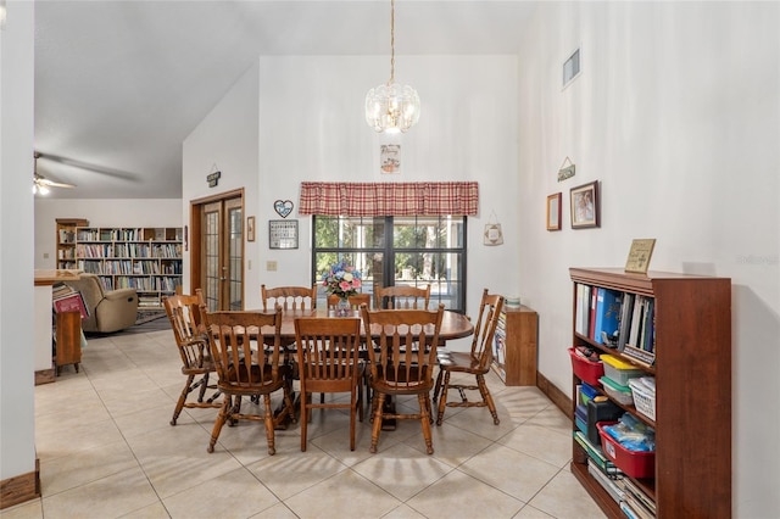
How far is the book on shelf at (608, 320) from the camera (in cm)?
182.0
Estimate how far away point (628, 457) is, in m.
1.591
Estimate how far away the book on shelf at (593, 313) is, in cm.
192.3
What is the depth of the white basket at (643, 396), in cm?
155.1
